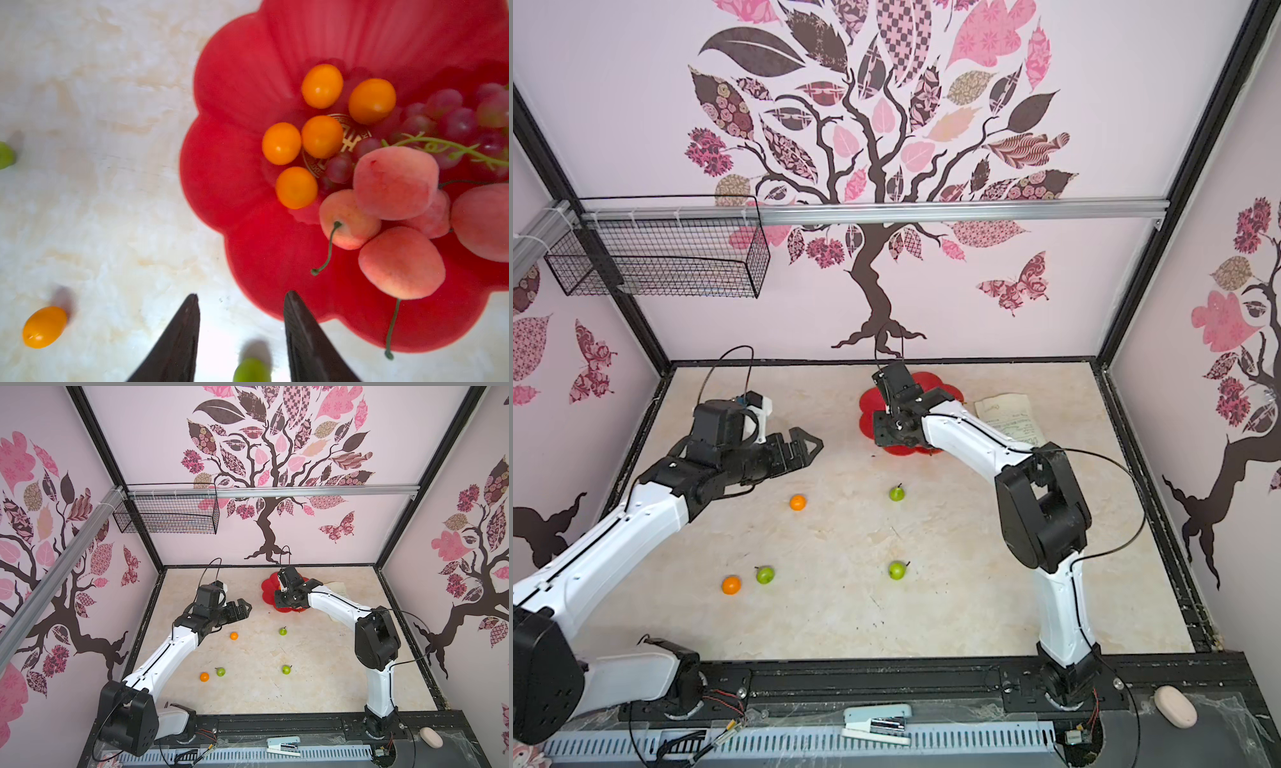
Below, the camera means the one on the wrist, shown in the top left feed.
<question>Could you tell me the side and height adjustment to line the gripper up with the fruit bowl @ x=224, y=83? Use mm. Answer in JSON. Use signs: + is right and up.</question>
<answer>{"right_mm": -12, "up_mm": 76}</answer>
<question>How far ahead of your fingertips is the fruit bowl @ x=224, y=83, counting only the way the gripper faces? Use mm. Answer in JSON.</question>
<answer>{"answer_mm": 130}</answer>
